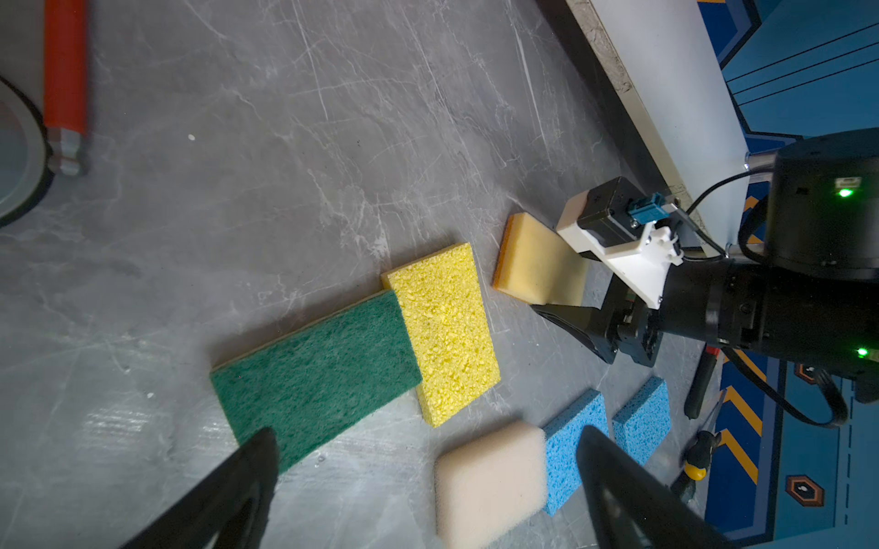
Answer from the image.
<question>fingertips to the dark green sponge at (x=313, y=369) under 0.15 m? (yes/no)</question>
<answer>yes</answer>
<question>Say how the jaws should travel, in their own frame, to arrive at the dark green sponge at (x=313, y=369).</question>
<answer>0.070 m to the left, then 0.046 m down, then 0.078 m forward</answer>
